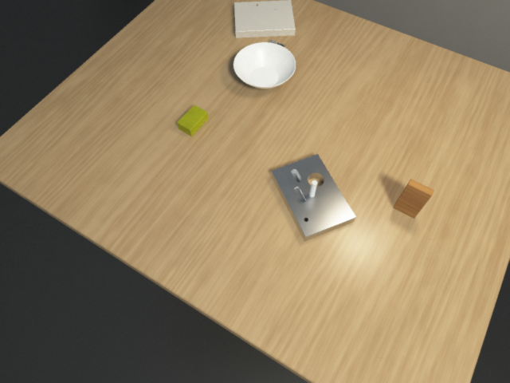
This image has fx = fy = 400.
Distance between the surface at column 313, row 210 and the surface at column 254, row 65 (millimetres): 365mm
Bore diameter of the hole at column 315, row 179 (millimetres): 29mm
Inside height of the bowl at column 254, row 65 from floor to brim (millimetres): 36mm
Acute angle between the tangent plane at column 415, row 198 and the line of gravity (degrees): 0°
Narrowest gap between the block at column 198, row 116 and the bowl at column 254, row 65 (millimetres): 95mm
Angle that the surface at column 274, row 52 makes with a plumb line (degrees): 40°
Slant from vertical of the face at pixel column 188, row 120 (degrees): 90°
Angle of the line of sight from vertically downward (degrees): 29°
